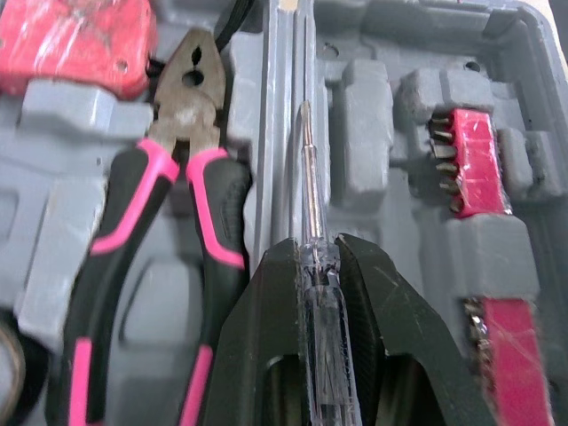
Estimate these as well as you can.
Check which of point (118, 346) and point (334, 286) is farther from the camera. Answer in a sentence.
My answer is point (118, 346).
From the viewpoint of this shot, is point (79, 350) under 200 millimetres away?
Yes.
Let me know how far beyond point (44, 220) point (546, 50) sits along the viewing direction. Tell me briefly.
37 millimetres more distance.
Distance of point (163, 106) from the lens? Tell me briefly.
132 millimetres or so.
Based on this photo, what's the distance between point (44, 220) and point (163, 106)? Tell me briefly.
About 58 millimetres.
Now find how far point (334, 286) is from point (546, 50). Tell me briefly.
Approximately 157 millimetres.
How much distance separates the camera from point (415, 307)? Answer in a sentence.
I'd say 66 millimetres.
